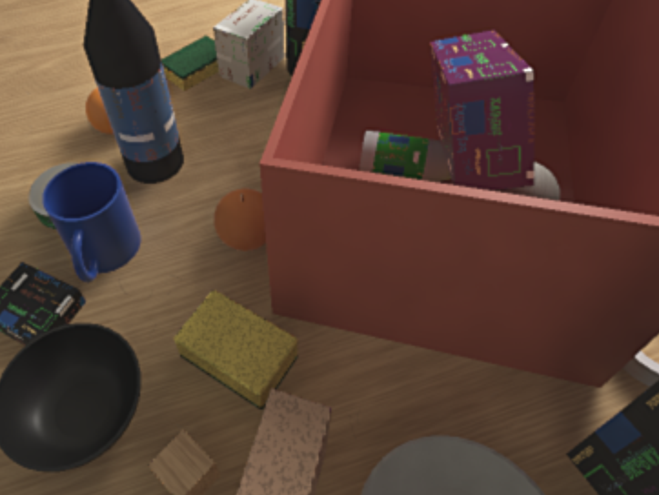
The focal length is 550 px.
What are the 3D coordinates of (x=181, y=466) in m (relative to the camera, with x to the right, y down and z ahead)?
(-0.120, 0.174, 0.438)

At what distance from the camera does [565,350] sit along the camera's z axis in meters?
0.50

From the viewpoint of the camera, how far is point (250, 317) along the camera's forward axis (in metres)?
0.52

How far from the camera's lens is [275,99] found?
76.1 cm

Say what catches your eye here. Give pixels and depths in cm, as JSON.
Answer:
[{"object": "bowl", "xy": [66, 397], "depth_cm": 49.6}]

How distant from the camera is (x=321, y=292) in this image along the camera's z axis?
1.674 feet

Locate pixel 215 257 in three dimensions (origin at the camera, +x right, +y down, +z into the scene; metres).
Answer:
(-0.129, 0.011, 0.601)

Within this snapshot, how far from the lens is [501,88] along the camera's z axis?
46.7 centimetres

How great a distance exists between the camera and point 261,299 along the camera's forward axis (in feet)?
1.88

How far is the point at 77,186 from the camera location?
56.6 centimetres

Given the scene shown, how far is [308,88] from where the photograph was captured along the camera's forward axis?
19.13 inches
